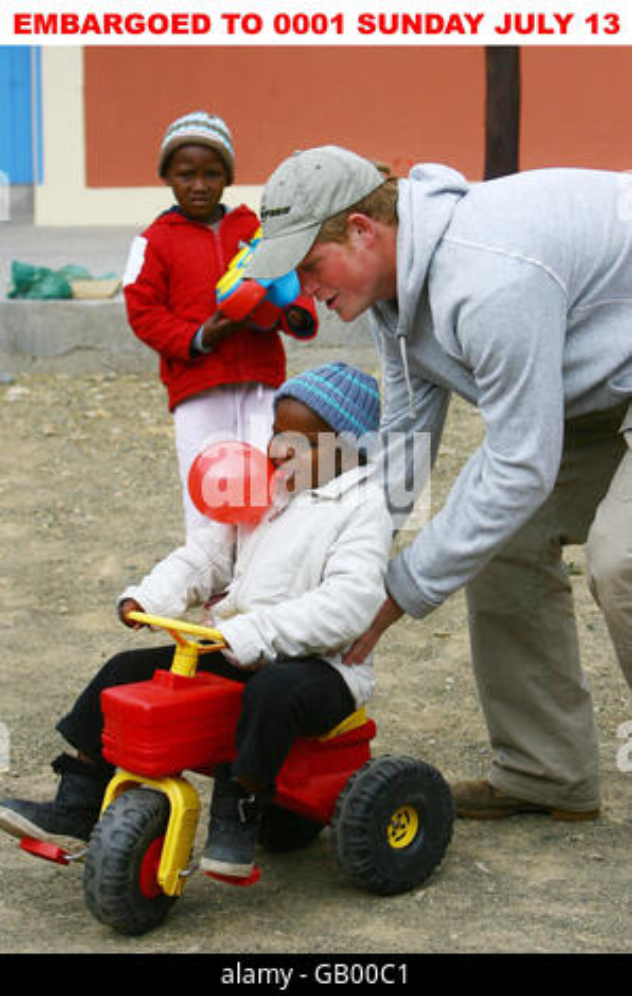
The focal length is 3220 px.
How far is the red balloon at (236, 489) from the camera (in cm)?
671.5
